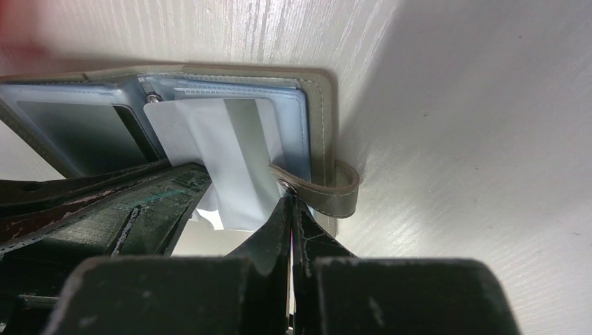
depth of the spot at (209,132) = 124 mm
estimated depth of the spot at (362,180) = 133 mm
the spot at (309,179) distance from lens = 132 mm
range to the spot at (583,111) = 86 mm
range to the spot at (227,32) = 101 mm
